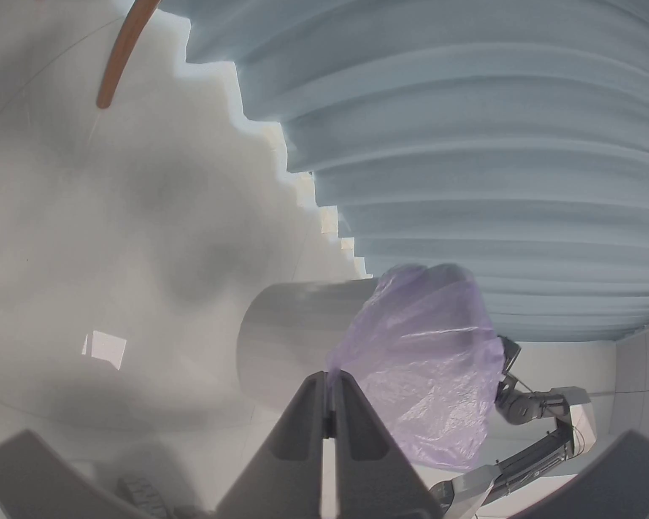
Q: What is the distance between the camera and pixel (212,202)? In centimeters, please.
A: 46.2 cm
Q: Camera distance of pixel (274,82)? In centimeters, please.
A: 41.7 cm
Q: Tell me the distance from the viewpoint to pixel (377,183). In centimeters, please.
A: 63.6 cm
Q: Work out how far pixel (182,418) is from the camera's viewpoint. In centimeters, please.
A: 36.0 cm
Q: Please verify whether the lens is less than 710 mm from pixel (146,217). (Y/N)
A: Y
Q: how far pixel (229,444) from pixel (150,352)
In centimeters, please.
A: 36.0 cm
